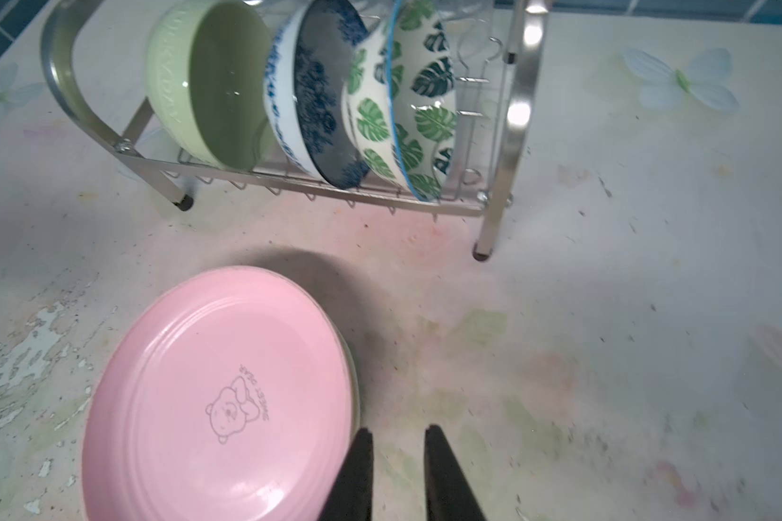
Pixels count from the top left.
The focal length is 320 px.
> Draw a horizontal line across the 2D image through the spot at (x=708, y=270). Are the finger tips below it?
Yes.
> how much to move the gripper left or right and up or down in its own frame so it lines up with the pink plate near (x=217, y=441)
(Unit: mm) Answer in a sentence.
The alignment correction needed for the pink plate near (x=217, y=441) in the gripper's frame is 130 millimeters to the left and 132 millimeters down.
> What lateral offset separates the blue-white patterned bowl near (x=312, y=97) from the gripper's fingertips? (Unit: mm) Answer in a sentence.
The arm's lateral step to align the jaws with the blue-white patterned bowl near (x=312, y=97) is 65 millimeters to the left.
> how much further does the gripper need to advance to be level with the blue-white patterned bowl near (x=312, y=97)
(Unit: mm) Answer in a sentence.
Looking down the gripper's axis, the fingertips are behind the blue-white patterned bowl near (x=312, y=97) by 234 millimeters.
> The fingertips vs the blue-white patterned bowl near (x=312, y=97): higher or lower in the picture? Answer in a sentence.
The fingertips are lower in the picture.
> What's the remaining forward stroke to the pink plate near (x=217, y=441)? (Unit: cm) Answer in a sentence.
In the gripper's forward direction, the gap from the tips to the pink plate near (x=217, y=441) measures 9.5 centimeters.
